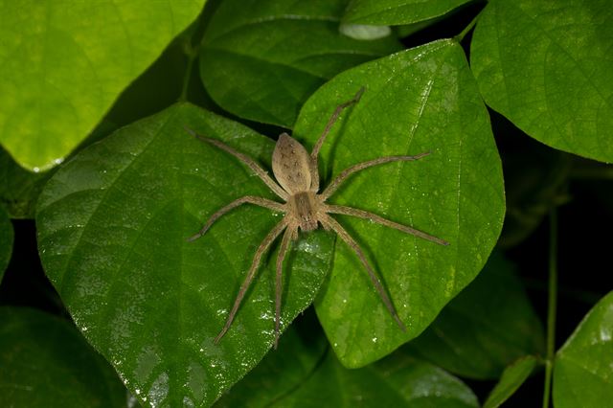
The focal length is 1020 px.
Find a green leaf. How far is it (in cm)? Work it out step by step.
Pixel: (406, 192)
Edge pixels: (386, 353), (423, 46)
Span in pixels = √((423 - 386)² + (353 - 46)²) = 309 px
Real span ≈ 5.8 cm
Depth = focal length × real span / span in pixels = 1020 × 5.8 / 309 = 19.1 cm
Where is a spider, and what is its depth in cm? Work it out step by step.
Pixel: (305, 208)
Edge pixels: (215, 338), (429, 152)
Span in pixels = √((429 - 215)² + (338 - 152)²) = 284 px
Real span ≈ 5.7 cm
Depth = focal length × real span / span in pixels = 1020 × 5.7 / 284 = 20.5 cm
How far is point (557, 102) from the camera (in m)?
0.184
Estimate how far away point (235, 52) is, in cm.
21.3
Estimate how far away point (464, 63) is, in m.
0.190
